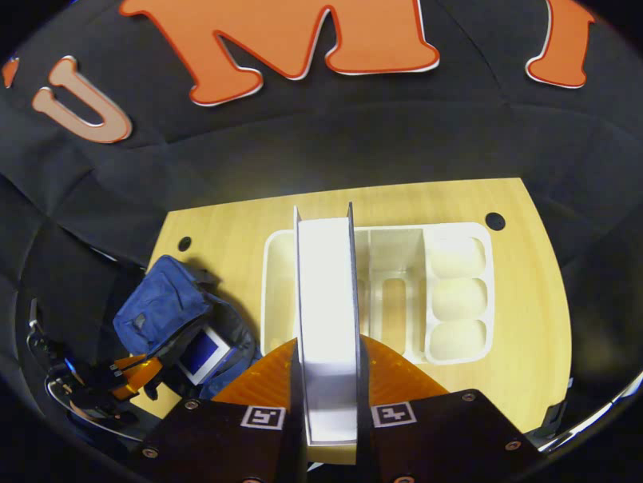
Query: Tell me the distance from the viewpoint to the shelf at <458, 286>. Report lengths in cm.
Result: about 33.2 cm
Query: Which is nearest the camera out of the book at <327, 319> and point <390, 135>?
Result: the book at <327, 319>
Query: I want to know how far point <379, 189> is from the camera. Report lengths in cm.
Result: about 63.9 cm
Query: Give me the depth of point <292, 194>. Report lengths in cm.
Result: about 67.9 cm
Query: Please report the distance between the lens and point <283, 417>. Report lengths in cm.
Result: about 6.5 cm
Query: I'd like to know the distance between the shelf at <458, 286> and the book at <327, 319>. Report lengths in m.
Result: about 0.285 m
